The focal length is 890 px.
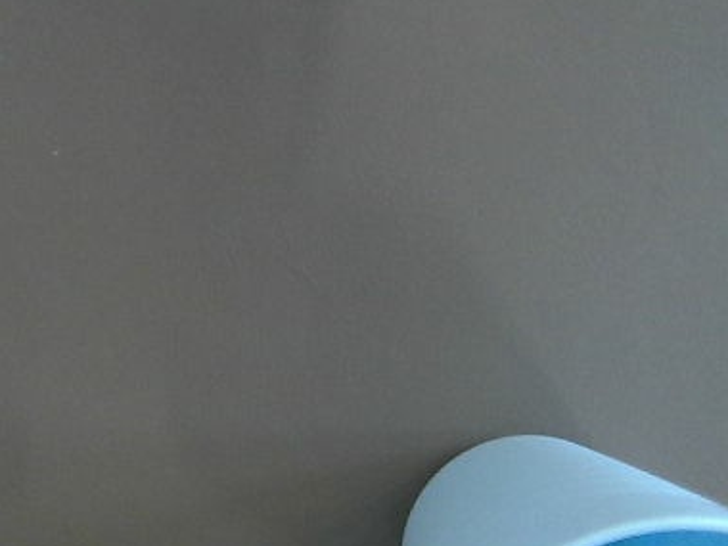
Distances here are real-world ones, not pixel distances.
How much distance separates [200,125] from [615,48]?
0.10m

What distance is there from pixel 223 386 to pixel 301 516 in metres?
0.04

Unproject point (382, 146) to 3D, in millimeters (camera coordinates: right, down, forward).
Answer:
(4, -29, 202)

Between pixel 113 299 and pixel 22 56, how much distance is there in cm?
5.7

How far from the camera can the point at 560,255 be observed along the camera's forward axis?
8.18 inches

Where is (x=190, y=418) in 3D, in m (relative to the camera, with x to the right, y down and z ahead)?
(-0.040, 0.033, 0.202)

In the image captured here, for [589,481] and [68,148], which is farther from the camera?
[68,148]

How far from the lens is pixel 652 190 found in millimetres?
209

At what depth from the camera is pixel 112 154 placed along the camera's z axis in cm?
19.6

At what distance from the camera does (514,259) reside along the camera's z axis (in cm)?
20.7

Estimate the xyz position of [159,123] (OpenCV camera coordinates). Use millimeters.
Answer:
(-45, -33, 196)

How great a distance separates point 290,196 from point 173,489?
7.3cm

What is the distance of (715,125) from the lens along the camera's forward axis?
0.21 m

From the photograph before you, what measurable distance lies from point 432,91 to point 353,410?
0.07 metres

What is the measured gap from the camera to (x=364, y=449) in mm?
207

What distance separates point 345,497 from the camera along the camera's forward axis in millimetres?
207

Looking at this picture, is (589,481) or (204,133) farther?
(204,133)

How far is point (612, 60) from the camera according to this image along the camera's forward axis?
8.08 inches

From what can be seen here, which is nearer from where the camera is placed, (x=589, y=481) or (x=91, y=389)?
(x=589, y=481)

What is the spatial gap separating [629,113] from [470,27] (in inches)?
1.62

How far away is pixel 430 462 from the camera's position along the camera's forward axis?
0.21 m
